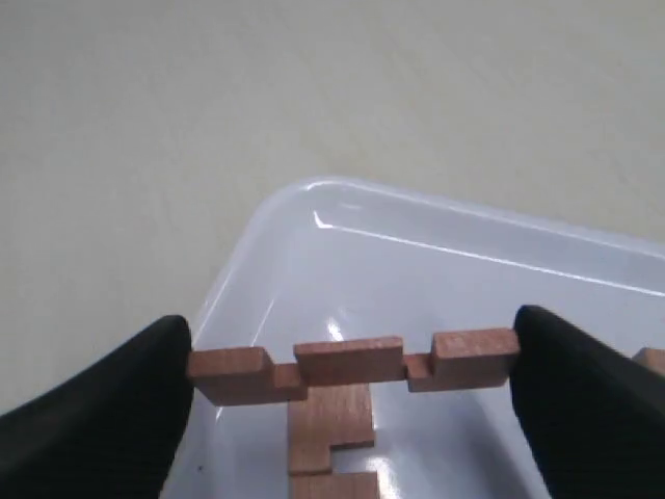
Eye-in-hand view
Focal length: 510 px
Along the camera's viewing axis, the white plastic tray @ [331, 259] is 0.20 meters out.
